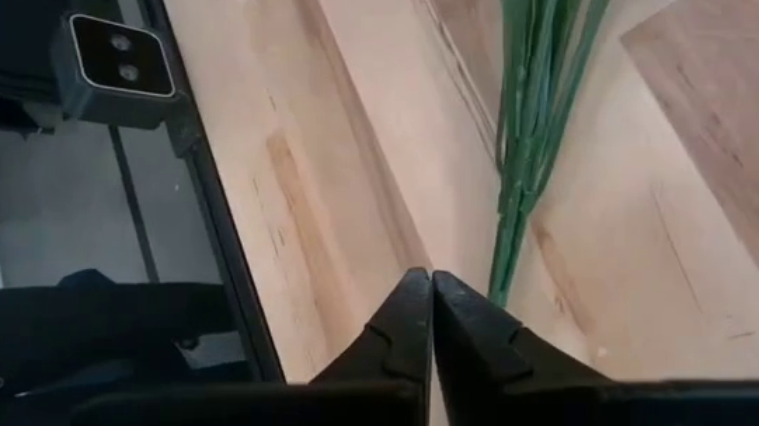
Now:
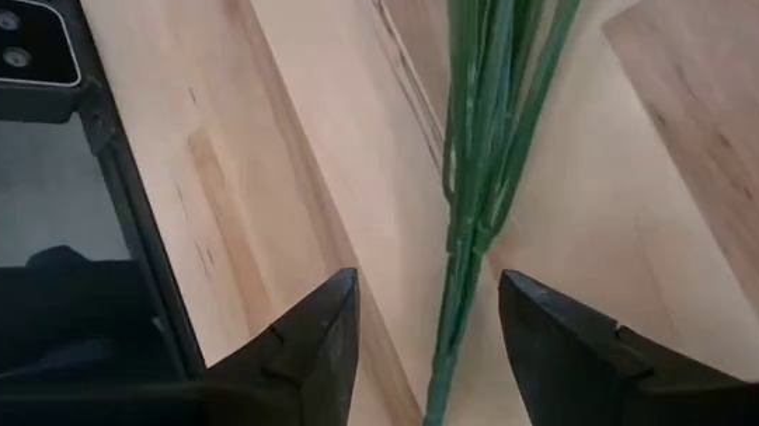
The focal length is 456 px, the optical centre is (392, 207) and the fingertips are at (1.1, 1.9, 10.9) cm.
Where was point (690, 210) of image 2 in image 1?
[693, 174]
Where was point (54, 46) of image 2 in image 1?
[155, 65]
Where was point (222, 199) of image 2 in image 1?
[296, 191]
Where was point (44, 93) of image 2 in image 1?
[147, 101]
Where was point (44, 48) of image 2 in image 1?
[148, 66]
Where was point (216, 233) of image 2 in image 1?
[289, 218]
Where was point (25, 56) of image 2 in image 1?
[134, 72]
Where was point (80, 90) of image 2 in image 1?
[174, 100]
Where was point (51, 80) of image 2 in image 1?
[153, 91]
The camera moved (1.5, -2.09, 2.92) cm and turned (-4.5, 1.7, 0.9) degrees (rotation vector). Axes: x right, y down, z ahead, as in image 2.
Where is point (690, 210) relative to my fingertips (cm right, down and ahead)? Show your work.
In image 1: (693, 174)
Lens distortion: small
Without the rotation = (693, 174) rotated by (4.5, -1.7, -0.9) degrees = (676, 134)
Shift in y = 134 − 210 = -76 px
Pixels from centre = 134 − 207 = -73 px
Depth = (focal length × move down − pixels from centre × move ahead) / shift = (456 × (-2.09) − (-73) × 2.92) / (-76) = (-953.04 − (-213.16)) / (-76) = -739.88 / (-76) = 9.7 cm
Right of the camera = (x − centre x) × depth / focal length = (690 − 392) × 9.7 / 456 = 6.3 cm
Down from the camera = (y − centre y) × depth / focal length = (210 − 207) × 9.7 / 456 = 0.1 cm
From the fingertips = (right, down, depth) − fingertips = (6.3, 0.1, 9.7) − (1.1, 1.9, 10.9) = (5.2, -1.8, -1.2) cm
If I closed now, would that point be between the fingertips? no
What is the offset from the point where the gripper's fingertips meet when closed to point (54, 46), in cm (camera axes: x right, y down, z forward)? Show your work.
In image 1: (155, 65)
Lens distortion: small
Without the rotation = (155, 65) rotated by (4.5, -1.7, -0.9) degrees = (128, 26)
Shift in x = 128 − 54 = 74 px
Pixels from centre = 128 − 392 = -264 px
Depth = (focal length × move right − pixels from centre × move ahead) / shift = (456 × 1.5 − (-264) × 2.92) / 74 = (684 − (-770.88)) / 74 = 1454.88 / 74 = 19.7 cm
Right of the camera ≈ -14.9 cm
Down from the camera ≈ -7.1 cm
From the fingertips = (right, down, depth) − fingertips = (-14.9, -7.1, 19.7) − (1.1, 1.9, 10.9) = (-16.0, -9.0, 8.8) cm
If I closed now, would that point be between the fingertips? no
